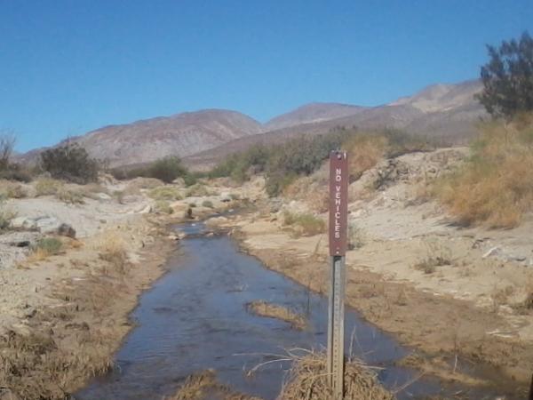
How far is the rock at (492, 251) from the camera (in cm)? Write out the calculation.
Edge pixels: (482, 257), (498, 246)
Actual span ≈ 40.0 cm
Span in the image = √((498 - 482)² + (257 - 246)²) = 19 px
Focal length ≈ 610 px
Distance = focal length × actual span / span in the image = 610 × 40.0 / 19 = 1284.2 cm
